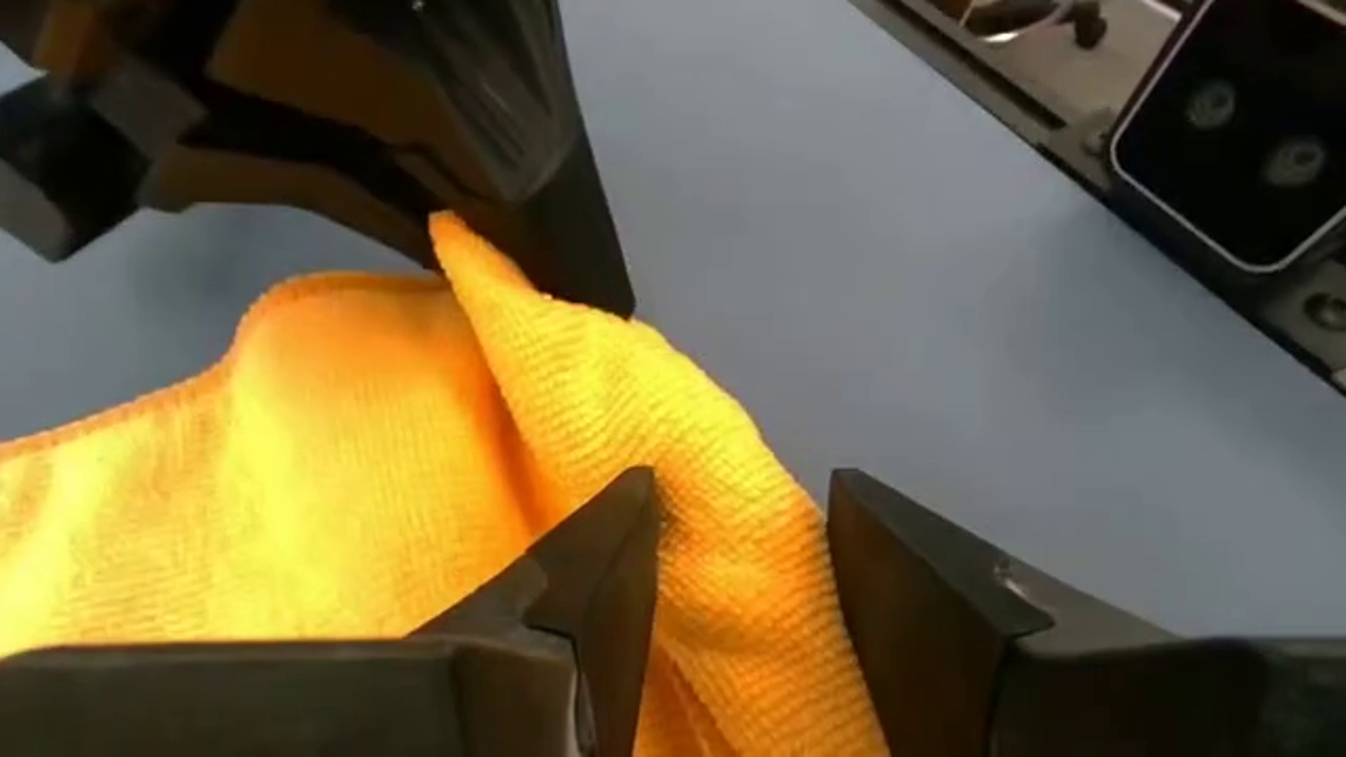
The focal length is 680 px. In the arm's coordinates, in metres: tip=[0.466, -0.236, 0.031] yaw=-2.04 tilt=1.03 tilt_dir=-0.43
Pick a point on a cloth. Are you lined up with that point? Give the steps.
Cloth: pixel (724, 474)
Spot straight below the gripper: (741, 505)
Error right in the image: about -0.002 m
Error up in the image: about 0.002 m
Image right, in the arm's axes = (cos(yaw), sin(yaw)) = (cos(-2.04), sin(-2.04)) = (-0.452, -0.892)
Image up, in the arm's axes = (-sin(yaw), cos(yaw)) = (0.892, -0.452)
Move = error right * image right + error up * image up = -0.002 * (-0.452, -0.892) + 0.002 * (0.892, -0.452) = (0.003, 0.001) m
New position = tip + move = (0.466, -0.236) + (0.003, 0.001) = (0.469, -0.235) m
Distance to move = sqrt(0.003^2 + 0.001^2) = 0.003 m
Lined up (within 0.02 m)? 0.003 < 0.02, so yes
